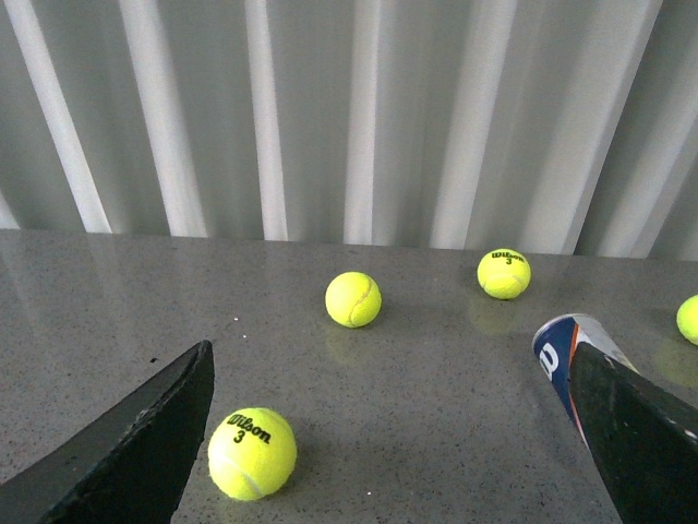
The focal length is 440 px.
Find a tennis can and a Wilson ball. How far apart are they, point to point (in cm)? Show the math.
Tennis can: pixel (558, 352), depth ≈ 39.0 cm
Wilson ball: pixel (252, 452), depth ≈ 31.4 cm
Offset in the image plane ≈ 26.6 cm
Depth offset = 39.0 - 31.4 = 7.6 cm
Total distance = √(offset in the image plane² + depth offset²) = √(26.6² + 7.6²) = 27.7 cm
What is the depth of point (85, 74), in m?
0.593
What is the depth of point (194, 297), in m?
0.572
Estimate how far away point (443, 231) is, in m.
0.711
